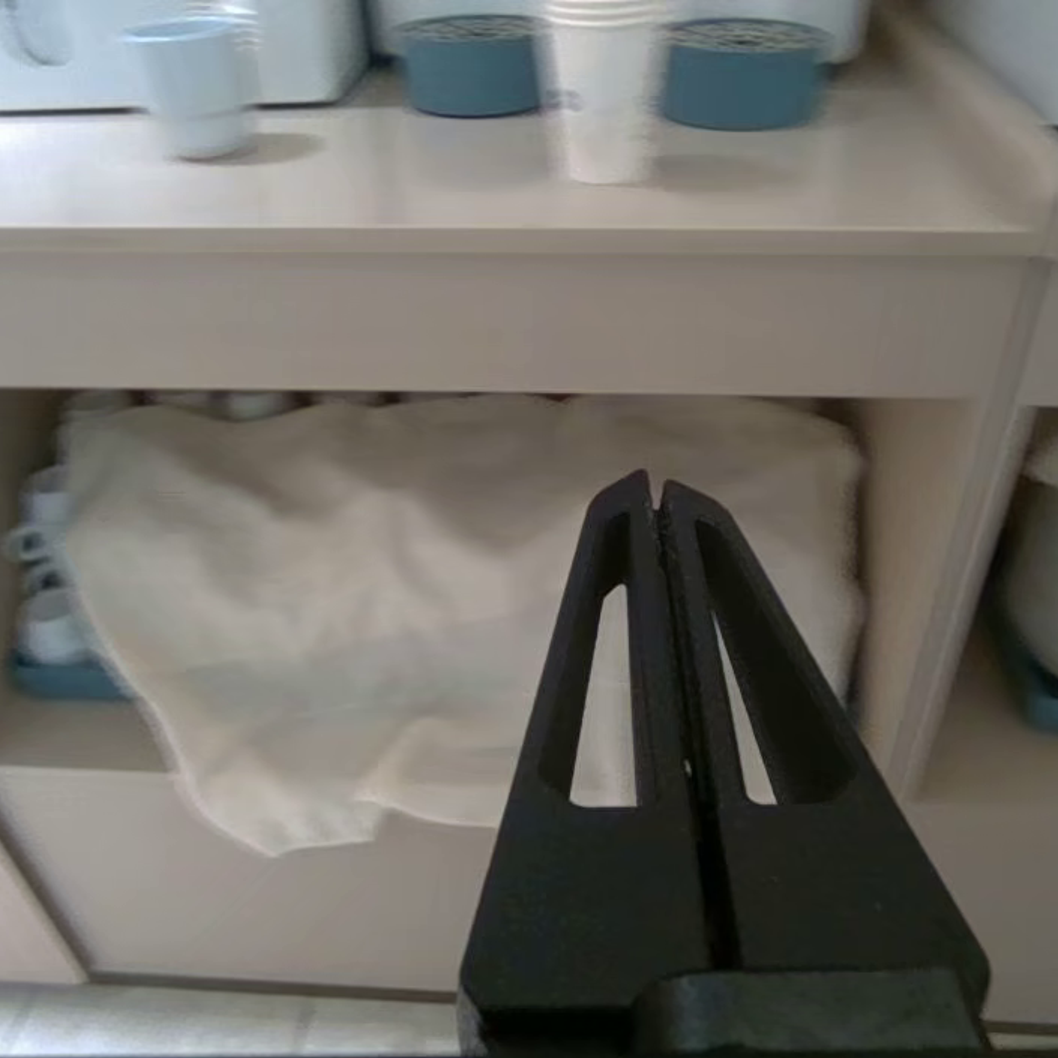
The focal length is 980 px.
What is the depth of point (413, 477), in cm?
83.0
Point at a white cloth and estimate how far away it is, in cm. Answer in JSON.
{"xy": [320, 550], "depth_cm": 83.5}
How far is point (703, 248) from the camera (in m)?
0.532
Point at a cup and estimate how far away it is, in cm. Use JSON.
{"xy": [192, 57], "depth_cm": 60.3}
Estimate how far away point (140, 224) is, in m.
0.549
